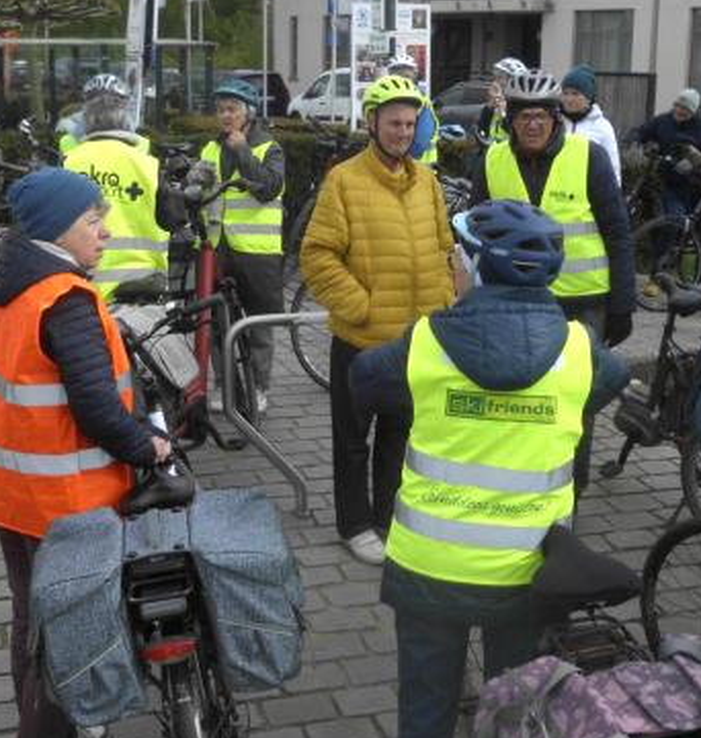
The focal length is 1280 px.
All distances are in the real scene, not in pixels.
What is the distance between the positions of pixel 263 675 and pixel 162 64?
1944 cm

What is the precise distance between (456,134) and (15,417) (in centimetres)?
1151

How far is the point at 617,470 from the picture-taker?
21.1ft

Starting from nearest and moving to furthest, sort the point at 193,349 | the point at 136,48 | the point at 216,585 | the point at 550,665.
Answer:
the point at 550,665, the point at 216,585, the point at 193,349, the point at 136,48

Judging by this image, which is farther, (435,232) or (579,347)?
(435,232)

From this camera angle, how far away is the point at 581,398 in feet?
9.95

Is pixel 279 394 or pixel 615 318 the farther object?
pixel 279 394

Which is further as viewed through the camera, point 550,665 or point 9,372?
point 9,372

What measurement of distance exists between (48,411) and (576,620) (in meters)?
1.45

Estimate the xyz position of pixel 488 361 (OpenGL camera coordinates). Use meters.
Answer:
(0.31, 0.02, -2.91)

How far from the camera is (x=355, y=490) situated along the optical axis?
216 inches

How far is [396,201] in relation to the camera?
508cm

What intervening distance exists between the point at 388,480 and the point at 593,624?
2.49 meters

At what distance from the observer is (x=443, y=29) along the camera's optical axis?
4078cm

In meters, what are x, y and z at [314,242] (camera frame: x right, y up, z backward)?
(-0.14, 0.50, -5.09)

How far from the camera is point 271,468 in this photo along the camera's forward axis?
21.6 feet

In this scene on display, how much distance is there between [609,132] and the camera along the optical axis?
29.2 ft

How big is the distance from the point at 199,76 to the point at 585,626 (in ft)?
65.8

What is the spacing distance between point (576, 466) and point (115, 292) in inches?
93.1

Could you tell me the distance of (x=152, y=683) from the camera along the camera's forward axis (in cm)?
352

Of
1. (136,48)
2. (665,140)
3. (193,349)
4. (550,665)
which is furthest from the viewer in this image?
(136,48)

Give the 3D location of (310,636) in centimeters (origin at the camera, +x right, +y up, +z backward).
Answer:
(-15, -98, -476)

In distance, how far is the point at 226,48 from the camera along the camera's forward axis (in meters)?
48.2
